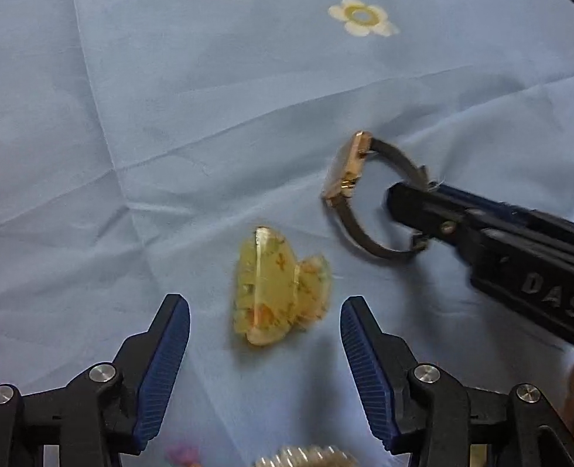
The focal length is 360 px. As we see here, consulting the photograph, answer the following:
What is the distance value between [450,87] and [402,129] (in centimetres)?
7.0

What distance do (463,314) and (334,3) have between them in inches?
8.48

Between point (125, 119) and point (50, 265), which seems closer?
point (50, 265)

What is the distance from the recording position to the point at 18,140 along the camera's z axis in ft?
0.433

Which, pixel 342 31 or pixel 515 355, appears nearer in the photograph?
pixel 515 355

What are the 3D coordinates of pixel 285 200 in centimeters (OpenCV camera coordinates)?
(-0.1, -1.4, 15.7)

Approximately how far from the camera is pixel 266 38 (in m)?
0.187

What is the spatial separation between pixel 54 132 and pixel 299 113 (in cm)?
12.1

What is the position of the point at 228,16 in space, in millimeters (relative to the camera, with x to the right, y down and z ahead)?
(-34, -130, 186)

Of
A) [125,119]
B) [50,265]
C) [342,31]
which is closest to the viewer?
[50,265]

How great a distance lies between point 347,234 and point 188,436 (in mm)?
107

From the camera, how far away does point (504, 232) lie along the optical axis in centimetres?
10.3

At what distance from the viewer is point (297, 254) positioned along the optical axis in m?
0.151

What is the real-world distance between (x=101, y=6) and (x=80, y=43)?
0.035 m

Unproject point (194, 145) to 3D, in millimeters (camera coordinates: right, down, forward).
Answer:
(-41, -39, 154)

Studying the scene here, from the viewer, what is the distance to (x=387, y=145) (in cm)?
17.6

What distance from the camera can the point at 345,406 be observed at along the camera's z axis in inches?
5.24

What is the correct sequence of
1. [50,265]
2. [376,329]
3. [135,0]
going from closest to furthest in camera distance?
[376,329] < [50,265] < [135,0]

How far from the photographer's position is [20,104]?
0.449 feet

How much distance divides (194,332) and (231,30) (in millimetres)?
162

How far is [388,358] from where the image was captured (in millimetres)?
88

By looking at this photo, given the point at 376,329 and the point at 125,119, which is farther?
the point at 125,119

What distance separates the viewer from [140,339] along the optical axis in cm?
9.1
